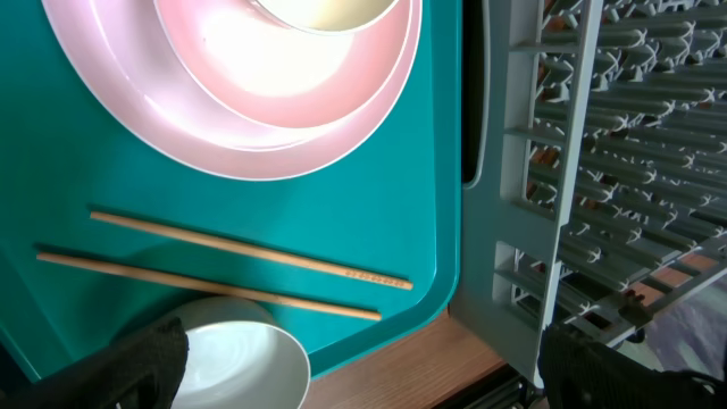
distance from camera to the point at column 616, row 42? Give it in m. Close to 0.225 meters.
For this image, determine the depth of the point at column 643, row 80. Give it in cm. Close to 35.0 centimeters.
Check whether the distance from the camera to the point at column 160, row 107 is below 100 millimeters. No
